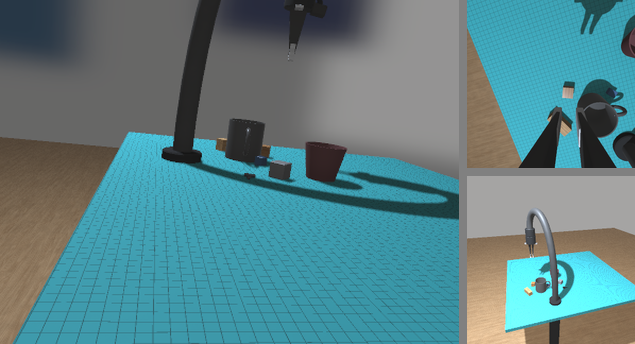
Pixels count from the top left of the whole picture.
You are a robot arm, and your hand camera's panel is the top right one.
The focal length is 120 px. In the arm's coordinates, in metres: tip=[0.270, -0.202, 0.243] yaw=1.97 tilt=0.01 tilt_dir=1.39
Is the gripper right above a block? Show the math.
Block: pixel (567, 92)
Going straight down, the gripper lands at: (568, 80)
Gap right in the picture ≈ -0.001 m
Gap up in the picture ≈ -0.031 m
Picture right, in the arm's axes = (cos(yaw), sin(yaw)) = (cos(1.97), sin(1.97)) = (-0.389, 0.921)
Picture up, in the arm's axes = (-sin(yaw), cos(yaw)) = (-0.921, -0.389)
Move = gap right × picture right + gap up × picture up = -0.001 × (-0.389, 0.921) + (-0.031) × (-0.921, -0.389) = (0.029, 0.011) m
Goal = tip + move = (0.270, -0.202) + (0.029, 0.011) = (0.299, -0.191) m
Length of the move = √(0.029² + 0.011²) = 0.031 m
Lined up (within 0.02 m)? 0.031 ≥ 0.02, so no
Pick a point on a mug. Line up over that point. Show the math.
Mug: pixel (600, 113)
Going straight down, the gripper lands at: (568, 80)
Gap right in the picture ≈ 0.102 m
Gap up in the picture ≈ -0.105 m
Picture right, in the arm's axes = (cos(yaw), sin(yaw)) = (cos(1.97), sin(1.97)) = (-0.389, 0.921)
Picture up, in the arm's axes = (-sin(yaw), cos(yaw)) = (-0.921, -0.389)
Move = gap right × picture right + gap up × picture up = 0.102 × (-0.389, 0.921) + (-0.105) × (-0.921, -0.389) = (0.057, 0.135) m
Goal = tip + move = (0.270, -0.202) + (0.057, 0.135) = (0.327, -0.067) m
Length of the move = √(0.057² + 0.135²) = 0.147 m
Lined up before moving (within 0.02 m)? 0.147 ≥ 0.02, so no
